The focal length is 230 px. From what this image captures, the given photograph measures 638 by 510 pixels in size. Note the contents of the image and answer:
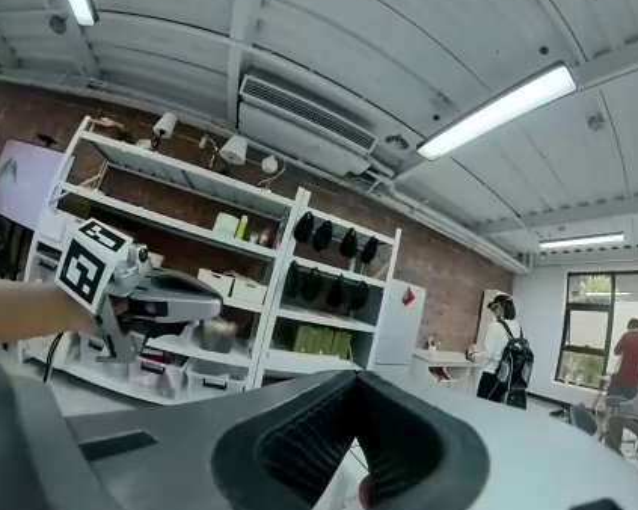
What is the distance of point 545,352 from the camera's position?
3.13 m

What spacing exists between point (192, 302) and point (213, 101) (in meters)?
3.03

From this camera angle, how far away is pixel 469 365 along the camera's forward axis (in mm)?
2644

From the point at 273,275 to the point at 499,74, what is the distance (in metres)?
2.30

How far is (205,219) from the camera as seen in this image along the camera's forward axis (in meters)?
2.33

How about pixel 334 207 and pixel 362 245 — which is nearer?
pixel 362 245

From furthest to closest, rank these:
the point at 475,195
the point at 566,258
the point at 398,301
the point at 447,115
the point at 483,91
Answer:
the point at 566,258
the point at 475,195
the point at 398,301
the point at 447,115
the point at 483,91

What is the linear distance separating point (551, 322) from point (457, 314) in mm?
2459

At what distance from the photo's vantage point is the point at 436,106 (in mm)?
1619

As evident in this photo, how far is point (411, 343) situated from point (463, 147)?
2.17 m

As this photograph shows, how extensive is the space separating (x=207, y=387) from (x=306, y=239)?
137.9 centimetres

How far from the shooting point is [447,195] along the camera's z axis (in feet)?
9.74

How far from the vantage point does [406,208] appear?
110.00 inches

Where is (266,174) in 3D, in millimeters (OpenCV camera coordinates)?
(-629, -937, 2614)

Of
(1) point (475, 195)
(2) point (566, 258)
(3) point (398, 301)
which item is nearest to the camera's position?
(3) point (398, 301)

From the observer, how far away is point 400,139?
1666 mm

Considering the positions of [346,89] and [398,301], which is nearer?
[346,89]

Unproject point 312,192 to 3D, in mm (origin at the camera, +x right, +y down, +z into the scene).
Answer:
(-82, -758, 2738)

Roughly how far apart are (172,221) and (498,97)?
2.34m

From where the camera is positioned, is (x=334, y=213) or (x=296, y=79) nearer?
(x=296, y=79)

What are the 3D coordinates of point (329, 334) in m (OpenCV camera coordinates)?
(0.093, 0.789, 2.204)

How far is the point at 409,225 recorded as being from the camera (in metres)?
3.18

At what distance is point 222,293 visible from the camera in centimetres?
169.4
